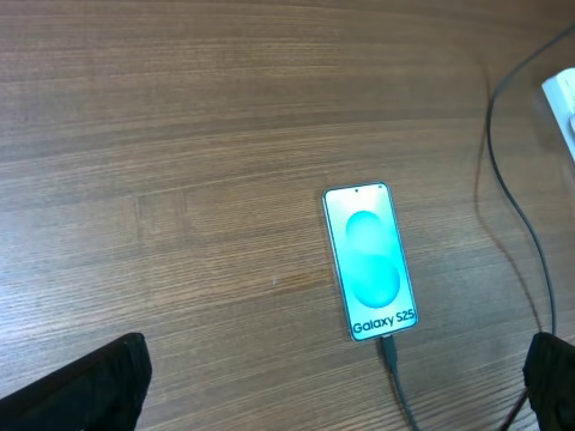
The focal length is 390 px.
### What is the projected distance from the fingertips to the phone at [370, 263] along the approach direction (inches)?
For the fingertips to be even with the phone at [370, 263], the arm must advance 9.7 inches.

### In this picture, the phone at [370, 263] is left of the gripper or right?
The phone at [370, 263] is positioned to the gripper's right.

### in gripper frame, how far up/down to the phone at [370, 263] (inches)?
The up/down offset of the phone at [370, 263] from the tool axis, in the end effector's frame, is 5.3 inches down.

